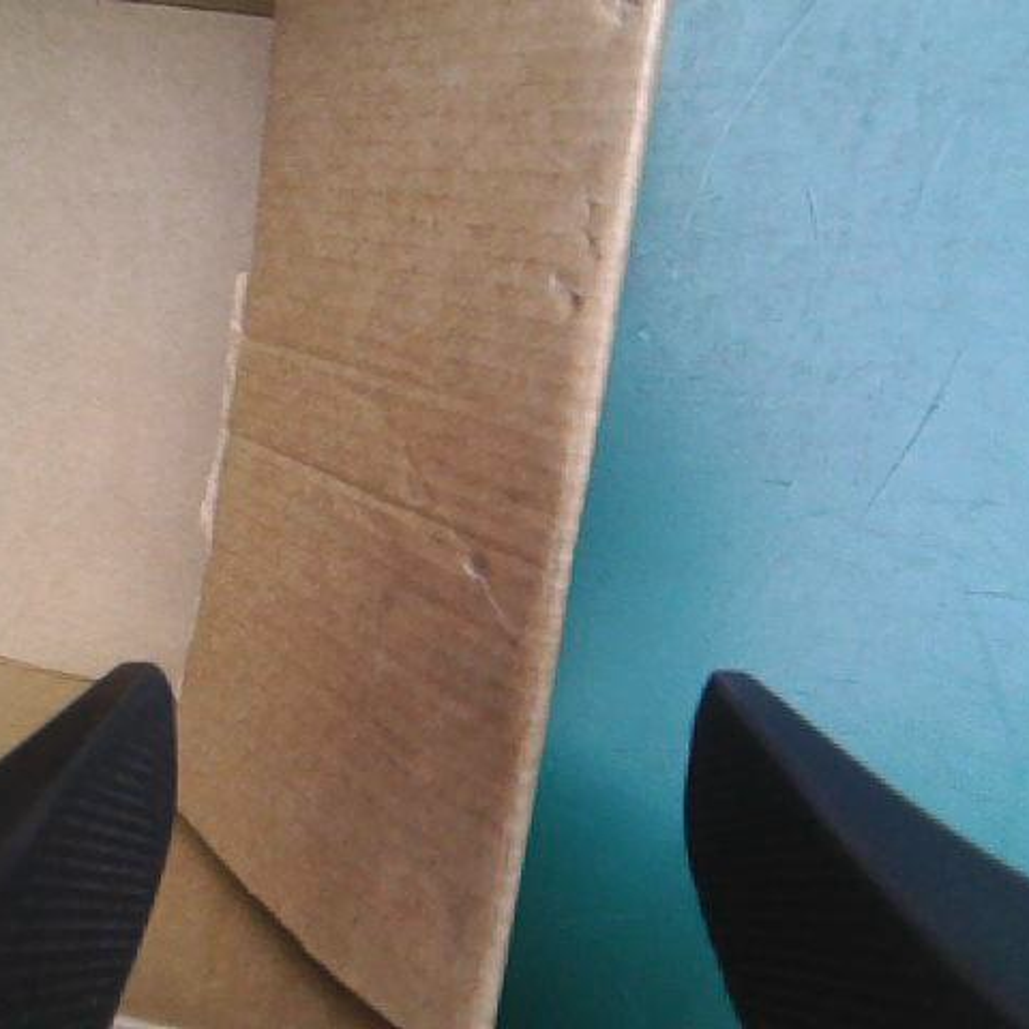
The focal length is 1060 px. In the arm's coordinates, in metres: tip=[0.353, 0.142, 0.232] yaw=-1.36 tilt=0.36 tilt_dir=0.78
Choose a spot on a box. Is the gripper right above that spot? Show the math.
Box: pixel (5, 198)
Where the gripper would land: (536, 561)
Error right in the image ≈ -0.138 m
Error up in the image ≈ 0.089 m
Image right, in the arm's axes = (cos(yaw), sin(yaw)) = (cos(-1.36), sin(-1.36)) = (0.209, -0.978)
Image up, in the arm's axes = (-sin(yaw), cos(yaw)) = (0.978, 0.209)
Move = error right × image right + error up × image up = -0.138 × (0.209, -0.978) + 0.089 × (0.978, 0.209) = (0.058, 0.154) m
New position = tip + move = (0.353, 0.142) + (0.058, 0.154) = (0.411, 0.296) m
Distance to move = √(0.058² + 0.154²) = 0.165 m
Lined up (within 0.02 m)? 0.165 ≥ 0.02, so no
